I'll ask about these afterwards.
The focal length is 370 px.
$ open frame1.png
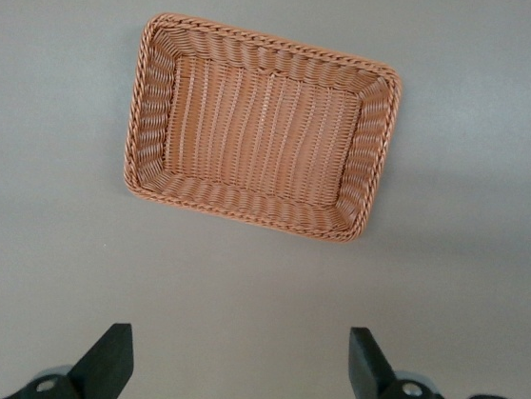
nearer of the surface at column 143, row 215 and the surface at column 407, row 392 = surface at column 407, row 392
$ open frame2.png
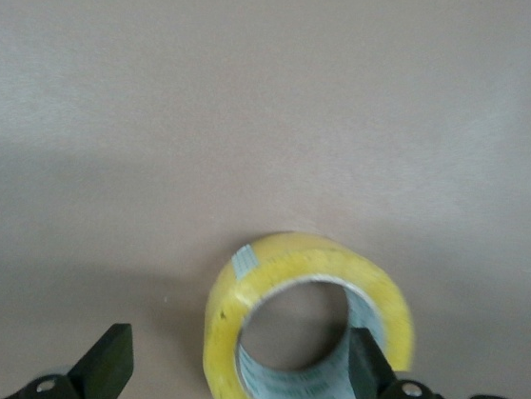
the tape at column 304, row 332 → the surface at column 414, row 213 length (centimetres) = 10
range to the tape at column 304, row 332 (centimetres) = 23
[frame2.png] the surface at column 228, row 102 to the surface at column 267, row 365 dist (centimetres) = 16
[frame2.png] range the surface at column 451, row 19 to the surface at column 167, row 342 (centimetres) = 27
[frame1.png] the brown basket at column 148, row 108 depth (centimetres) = 51
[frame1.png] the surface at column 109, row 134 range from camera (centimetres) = 56
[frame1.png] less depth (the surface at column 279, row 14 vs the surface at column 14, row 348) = surface at column 279, row 14
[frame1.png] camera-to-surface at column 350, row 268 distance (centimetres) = 59
